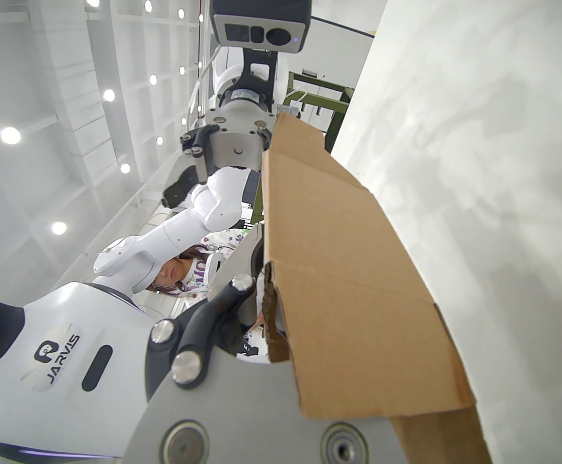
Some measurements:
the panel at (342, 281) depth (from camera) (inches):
3
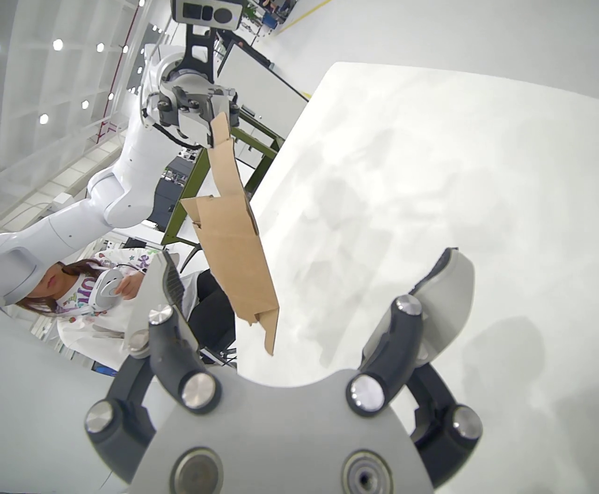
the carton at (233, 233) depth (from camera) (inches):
8
